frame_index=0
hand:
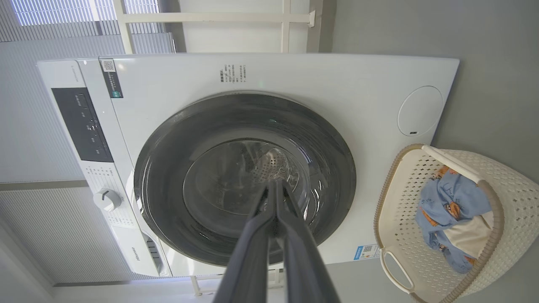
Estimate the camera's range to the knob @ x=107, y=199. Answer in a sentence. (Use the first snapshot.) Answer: The depth of the knob @ x=107, y=199 is 17.0 in.
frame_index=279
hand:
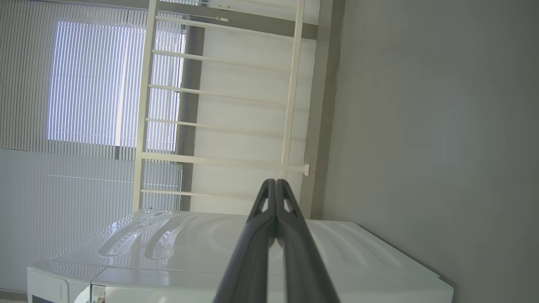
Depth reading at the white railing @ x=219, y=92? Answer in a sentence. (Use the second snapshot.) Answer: The depth of the white railing @ x=219, y=92 is 48.1 in.
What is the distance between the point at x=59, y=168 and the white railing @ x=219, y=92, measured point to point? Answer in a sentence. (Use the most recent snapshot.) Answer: The actual distance between the point at x=59, y=168 and the white railing @ x=219, y=92 is close to 45.4 in.
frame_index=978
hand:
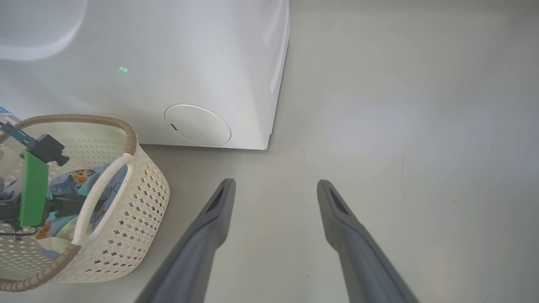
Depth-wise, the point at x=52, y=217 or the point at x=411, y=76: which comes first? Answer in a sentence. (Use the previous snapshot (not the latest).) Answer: Of the point at x=52, y=217 and the point at x=411, y=76, the shallower in depth is the point at x=411, y=76.
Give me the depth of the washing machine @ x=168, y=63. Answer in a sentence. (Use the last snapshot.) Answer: From the lens, the washing machine @ x=168, y=63 is about 9.3 in away.
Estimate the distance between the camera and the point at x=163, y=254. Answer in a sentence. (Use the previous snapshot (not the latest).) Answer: The camera is separated from the point at x=163, y=254 by 17.4 in.
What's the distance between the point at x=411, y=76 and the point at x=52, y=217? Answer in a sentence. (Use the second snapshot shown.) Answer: The straight-line distance between the point at x=411, y=76 and the point at x=52, y=217 is 82.4 in.
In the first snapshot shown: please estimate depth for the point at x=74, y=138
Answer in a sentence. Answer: From the lens, the point at x=74, y=138 is about 15.3 in away.
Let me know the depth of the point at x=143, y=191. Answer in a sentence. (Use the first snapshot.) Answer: The range from the camera to the point at x=143, y=191 is 16.1 in.
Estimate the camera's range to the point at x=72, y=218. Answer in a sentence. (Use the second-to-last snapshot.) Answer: Relative to the camera, the point at x=72, y=218 sits at a depth of 52.8 in.
